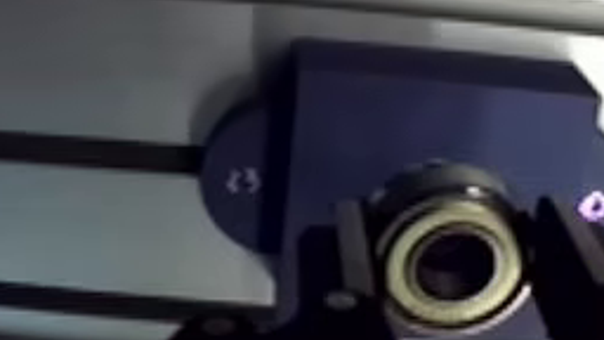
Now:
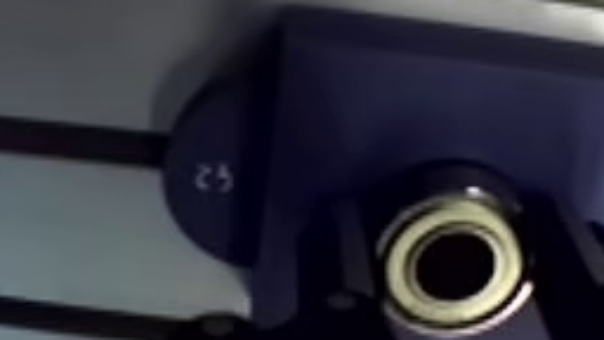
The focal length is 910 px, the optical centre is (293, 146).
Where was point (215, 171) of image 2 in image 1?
[245, 176]
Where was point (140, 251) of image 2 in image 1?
[179, 245]
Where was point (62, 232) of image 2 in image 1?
[113, 231]
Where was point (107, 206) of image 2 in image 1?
[151, 208]
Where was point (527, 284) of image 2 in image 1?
moved
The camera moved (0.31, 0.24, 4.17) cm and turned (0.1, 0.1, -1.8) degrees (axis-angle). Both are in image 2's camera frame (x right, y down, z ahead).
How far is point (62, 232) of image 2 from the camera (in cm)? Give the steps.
Match in image 1: (113, 231)
Lens distortion: too large to triangulate
Depth: about 21.2 cm
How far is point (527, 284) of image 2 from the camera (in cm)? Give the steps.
Match in image 1: it moved, so can't triangulate
Depth: about 17.5 cm
